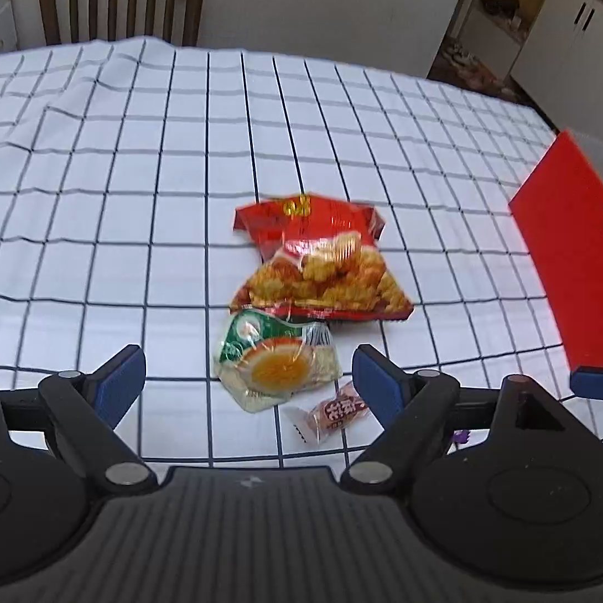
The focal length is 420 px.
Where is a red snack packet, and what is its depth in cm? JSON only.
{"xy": [326, 266], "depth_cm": 21.6}
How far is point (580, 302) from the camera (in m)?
0.259
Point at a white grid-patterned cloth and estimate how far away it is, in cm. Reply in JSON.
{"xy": [19, 217], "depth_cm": 27.4}
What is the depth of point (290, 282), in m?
0.219
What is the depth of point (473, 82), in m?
2.178
